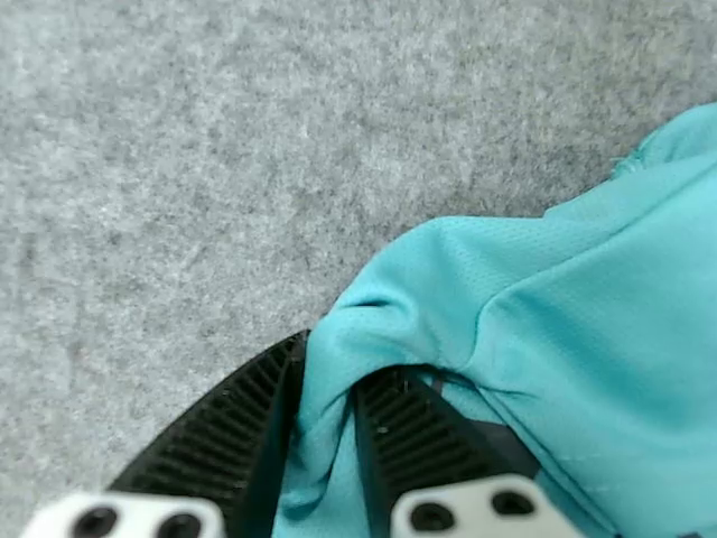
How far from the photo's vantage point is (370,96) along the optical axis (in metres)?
0.137

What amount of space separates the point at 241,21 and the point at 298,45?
16 millimetres

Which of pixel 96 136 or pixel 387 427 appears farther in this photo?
pixel 96 136

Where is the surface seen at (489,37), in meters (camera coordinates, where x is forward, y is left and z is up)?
(0.137, -0.038, 0.060)

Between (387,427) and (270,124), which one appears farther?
(270,124)

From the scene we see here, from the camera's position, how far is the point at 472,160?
0.452 feet

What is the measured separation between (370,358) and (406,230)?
0.123 ft

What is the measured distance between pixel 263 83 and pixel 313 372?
0.251 feet

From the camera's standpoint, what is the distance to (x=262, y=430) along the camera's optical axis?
0.095 metres

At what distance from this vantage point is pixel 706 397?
0.409 feet

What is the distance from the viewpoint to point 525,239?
0.407ft

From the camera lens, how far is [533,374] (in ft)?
0.421

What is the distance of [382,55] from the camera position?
5.36 inches

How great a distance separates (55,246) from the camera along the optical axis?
13.6 centimetres

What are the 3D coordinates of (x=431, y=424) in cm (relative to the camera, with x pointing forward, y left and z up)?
(10.1, -1.7, -3.2)

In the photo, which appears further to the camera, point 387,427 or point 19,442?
point 19,442

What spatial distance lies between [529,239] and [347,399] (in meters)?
0.059

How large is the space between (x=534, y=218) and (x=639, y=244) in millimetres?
26

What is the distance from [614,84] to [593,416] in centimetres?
8.7

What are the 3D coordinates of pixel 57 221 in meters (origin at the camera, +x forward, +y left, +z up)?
(0.136, 0.077, 0.011)

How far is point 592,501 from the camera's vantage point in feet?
0.417
